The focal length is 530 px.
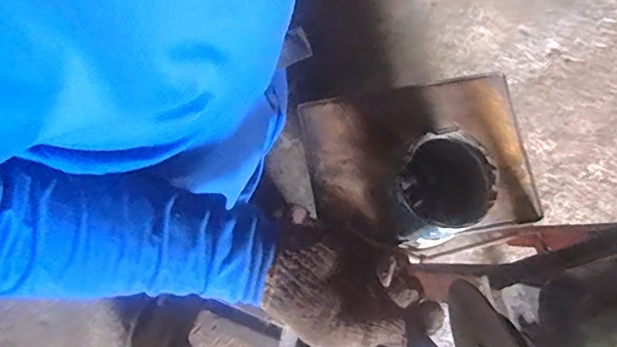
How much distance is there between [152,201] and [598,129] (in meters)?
1.41

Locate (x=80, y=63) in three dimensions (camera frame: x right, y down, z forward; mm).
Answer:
(-118, -57, 275)

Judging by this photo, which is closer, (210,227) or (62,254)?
(62,254)

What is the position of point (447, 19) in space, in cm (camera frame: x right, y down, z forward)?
(41.1, -45.3, 156.5)

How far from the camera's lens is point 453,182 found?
1.02 metres

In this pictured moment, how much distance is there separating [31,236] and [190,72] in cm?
16.3

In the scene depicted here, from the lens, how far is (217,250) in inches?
17.24

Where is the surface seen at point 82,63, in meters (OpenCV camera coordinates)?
(-0.118, -0.057, 0.277)

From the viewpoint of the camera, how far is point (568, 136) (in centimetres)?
147.5

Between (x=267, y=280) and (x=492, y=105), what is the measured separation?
82.1cm

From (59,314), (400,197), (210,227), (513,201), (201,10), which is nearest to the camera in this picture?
(201,10)

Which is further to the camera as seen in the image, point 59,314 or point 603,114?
point 603,114

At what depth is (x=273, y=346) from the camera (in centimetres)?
76.5

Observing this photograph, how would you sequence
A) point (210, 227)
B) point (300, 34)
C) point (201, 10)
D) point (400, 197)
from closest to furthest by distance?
1. point (201, 10)
2. point (210, 227)
3. point (300, 34)
4. point (400, 197)

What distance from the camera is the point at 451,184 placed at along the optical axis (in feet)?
3.35

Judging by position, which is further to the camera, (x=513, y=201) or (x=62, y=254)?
(x=513, y=201)

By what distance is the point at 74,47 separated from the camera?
265 millimetres

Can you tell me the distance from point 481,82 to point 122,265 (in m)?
0.91

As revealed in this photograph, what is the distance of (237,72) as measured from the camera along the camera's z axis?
16.58 inches

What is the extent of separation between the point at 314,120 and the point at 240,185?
21.94 inches

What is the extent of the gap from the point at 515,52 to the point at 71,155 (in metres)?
1.37

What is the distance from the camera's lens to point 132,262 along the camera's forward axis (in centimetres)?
40.9

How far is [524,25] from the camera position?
1.52m
